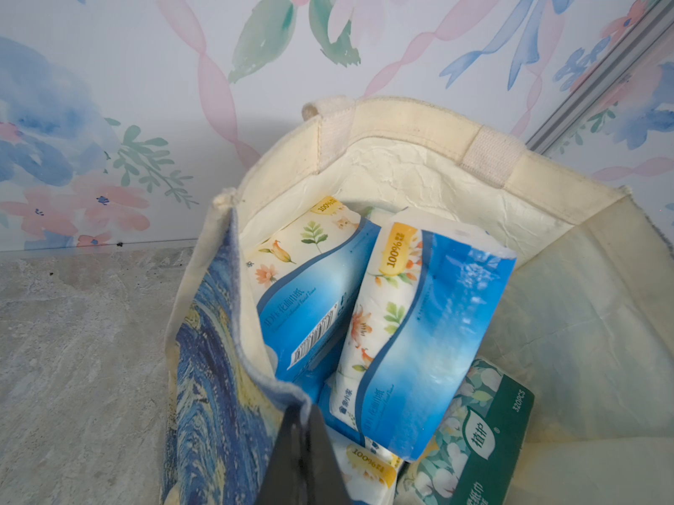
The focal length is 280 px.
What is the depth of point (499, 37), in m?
0.38
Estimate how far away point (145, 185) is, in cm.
35.2
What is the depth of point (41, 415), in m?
0.26
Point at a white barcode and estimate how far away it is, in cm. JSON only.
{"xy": [316, 333], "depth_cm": 17.6}
